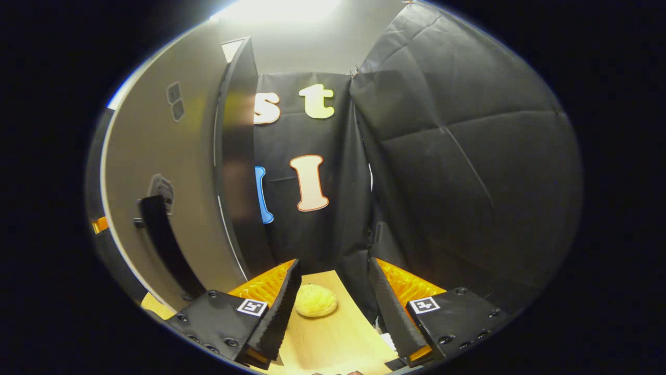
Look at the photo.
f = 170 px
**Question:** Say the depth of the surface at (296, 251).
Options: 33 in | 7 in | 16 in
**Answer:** 33 in

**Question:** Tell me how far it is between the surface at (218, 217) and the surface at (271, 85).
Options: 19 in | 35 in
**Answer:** 35 in

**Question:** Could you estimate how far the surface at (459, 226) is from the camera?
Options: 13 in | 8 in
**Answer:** 13 in

